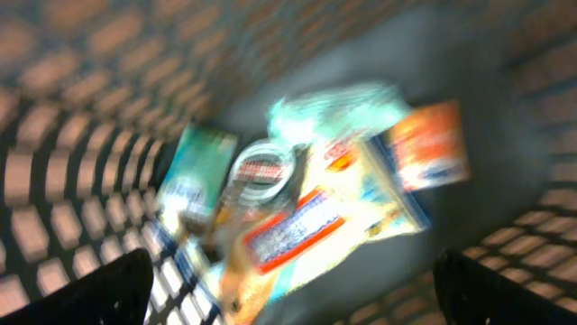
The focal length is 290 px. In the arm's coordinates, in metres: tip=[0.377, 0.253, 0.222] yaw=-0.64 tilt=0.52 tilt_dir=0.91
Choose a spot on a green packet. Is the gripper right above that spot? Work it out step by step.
Green packet: pixel (189, 190)
Going straight down, the gripper lands at: (287, 213)
Error right in the picture ~ -0.089 m
Error up in the picture ~ 0.019 m
Picture right, in the arm's axes = (cos(yaw), sin(yaw)) = (cos(-0.64), sin(-0.64)) = (0.802, -0.597)
Picture up, in the arm's axes = (-sin(yaw), cos(yaw)) = (0.597, 0.802)
Move = error right * picture right + error up * picture up = -0.089 * (0.802, -0.597) + 0.019 * (0.597, 0.802) = (-0.060, 0.068) m
New position = tip + move = (0.377, 0.253) + (-0.060, 0.068) = (0.317, 0.321) m
Length of the move = sqrt((-0.060)**2 + 0.068**2) = 0.091 m
Lined up (within 0.02 m)? 0.091 >= 0.02, so no
